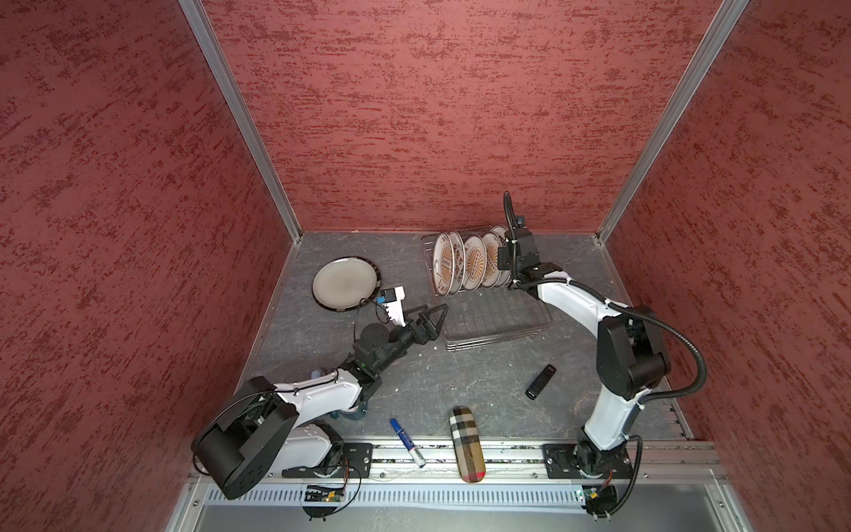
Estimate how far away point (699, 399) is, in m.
0.827
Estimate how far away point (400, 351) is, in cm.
71.1
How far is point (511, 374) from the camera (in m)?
0.897
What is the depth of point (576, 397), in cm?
85.6
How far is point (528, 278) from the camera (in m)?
0.703
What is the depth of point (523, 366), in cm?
91.2
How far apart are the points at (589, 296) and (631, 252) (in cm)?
67.5
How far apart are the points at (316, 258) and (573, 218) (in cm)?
97.9
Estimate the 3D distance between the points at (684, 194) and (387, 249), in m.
0.936
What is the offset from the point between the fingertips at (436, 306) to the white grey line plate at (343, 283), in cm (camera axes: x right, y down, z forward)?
-30.7, -4.1, 26.6
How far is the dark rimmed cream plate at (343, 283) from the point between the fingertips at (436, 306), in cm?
40.7
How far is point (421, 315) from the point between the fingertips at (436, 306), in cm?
10.3
